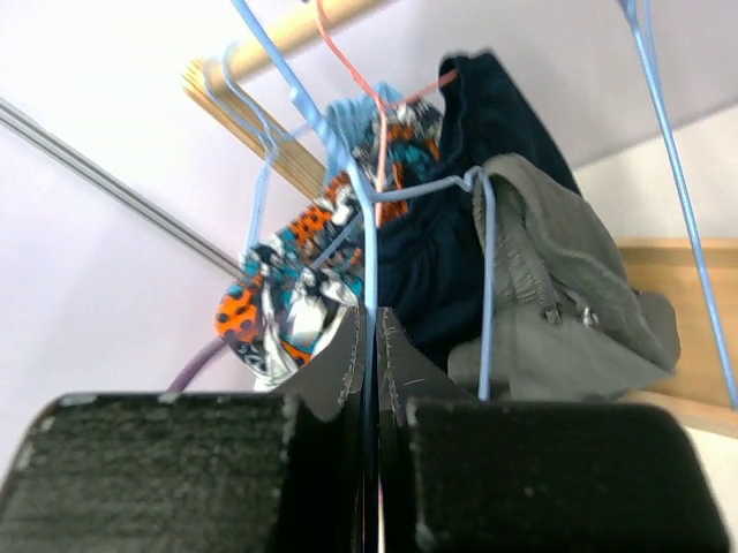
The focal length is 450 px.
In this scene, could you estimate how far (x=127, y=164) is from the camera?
0.947 m

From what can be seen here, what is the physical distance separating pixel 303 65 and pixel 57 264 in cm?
62.4

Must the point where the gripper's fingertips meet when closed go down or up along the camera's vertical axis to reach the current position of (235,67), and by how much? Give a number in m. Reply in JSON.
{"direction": "up", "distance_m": 0.225}

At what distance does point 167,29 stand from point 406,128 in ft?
1.483

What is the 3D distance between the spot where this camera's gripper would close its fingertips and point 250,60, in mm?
369

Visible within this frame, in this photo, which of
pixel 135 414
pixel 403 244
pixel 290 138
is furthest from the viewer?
pixel 290 138

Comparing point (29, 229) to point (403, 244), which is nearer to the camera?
point (403, 244)

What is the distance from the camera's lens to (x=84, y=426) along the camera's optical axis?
0.034 meters

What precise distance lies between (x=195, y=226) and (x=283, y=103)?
1.446 ft

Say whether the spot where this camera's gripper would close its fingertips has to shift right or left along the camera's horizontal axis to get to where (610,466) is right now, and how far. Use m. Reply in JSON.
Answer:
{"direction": "right", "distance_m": 0.018}

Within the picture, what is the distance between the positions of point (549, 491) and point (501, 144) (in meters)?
0.411

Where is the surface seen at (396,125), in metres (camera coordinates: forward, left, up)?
(0.548, -0.027, 0.188)

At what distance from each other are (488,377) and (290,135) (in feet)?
1.265

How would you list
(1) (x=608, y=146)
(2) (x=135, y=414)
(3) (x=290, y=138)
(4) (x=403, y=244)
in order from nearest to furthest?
(2) (x=135, y=414), (4) (x=403, y=244), (3) (x=290, y=138), (1) (x=608, y=146)

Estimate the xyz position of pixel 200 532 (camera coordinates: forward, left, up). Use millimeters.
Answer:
(29, 11, -17)

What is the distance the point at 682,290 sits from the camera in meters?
0.601

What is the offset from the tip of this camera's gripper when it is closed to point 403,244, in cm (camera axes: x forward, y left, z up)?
(26.0, -2.7, 4.8)

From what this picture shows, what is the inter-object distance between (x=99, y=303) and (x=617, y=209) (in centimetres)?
100.2

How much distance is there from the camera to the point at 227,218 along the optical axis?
104.9 cm

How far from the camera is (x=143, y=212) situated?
1.046m

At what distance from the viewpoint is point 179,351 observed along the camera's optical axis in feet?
3.407

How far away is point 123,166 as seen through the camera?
0.955 meters

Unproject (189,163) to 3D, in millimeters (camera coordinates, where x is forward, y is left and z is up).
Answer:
(928, 382, 241)

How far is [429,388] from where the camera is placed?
8.8cm

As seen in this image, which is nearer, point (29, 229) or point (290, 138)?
point (290, 138)

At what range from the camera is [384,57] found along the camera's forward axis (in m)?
0.707

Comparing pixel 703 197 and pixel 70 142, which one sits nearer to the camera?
pixel 703 197
